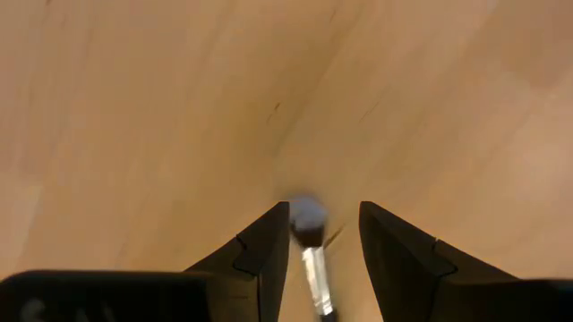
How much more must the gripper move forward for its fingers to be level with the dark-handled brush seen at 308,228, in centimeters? 4.5 cm forward.
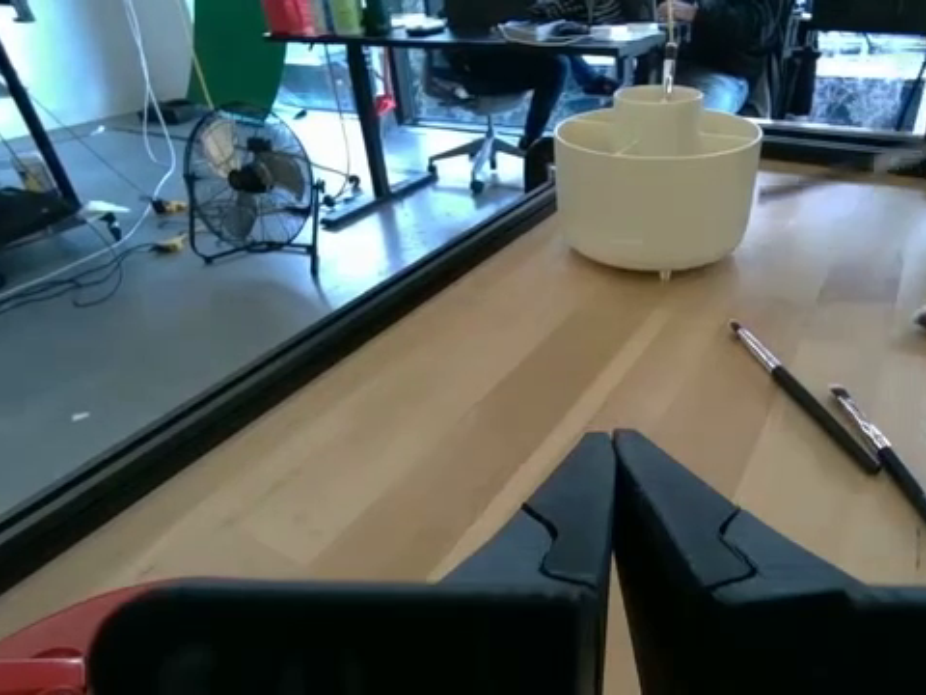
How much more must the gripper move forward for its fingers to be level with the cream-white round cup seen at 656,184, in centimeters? 32.3 cm forward.
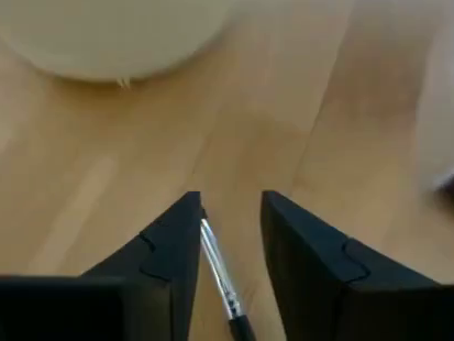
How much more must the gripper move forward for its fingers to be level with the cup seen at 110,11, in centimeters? 6.1 cm forward.
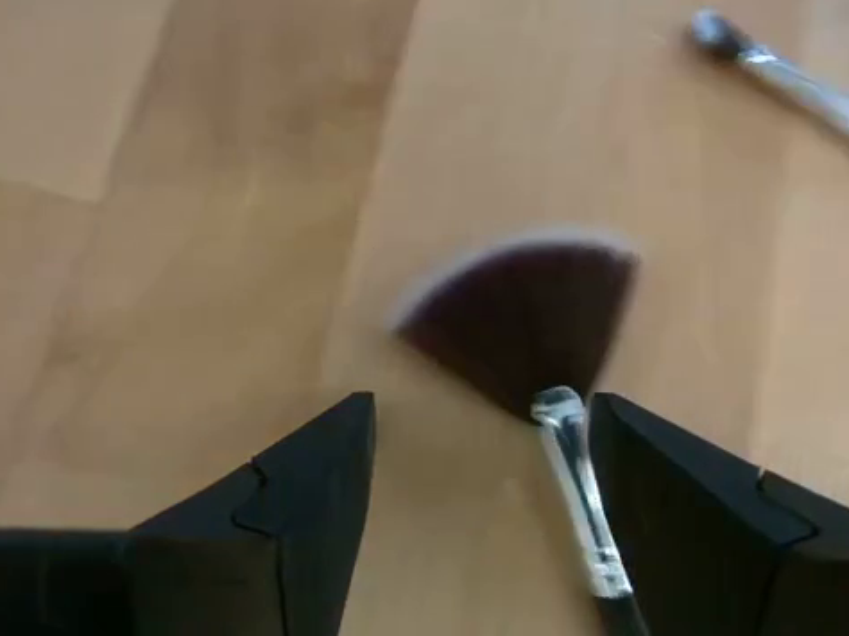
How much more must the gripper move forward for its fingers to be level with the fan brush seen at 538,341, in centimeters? 1.2 cm forward.
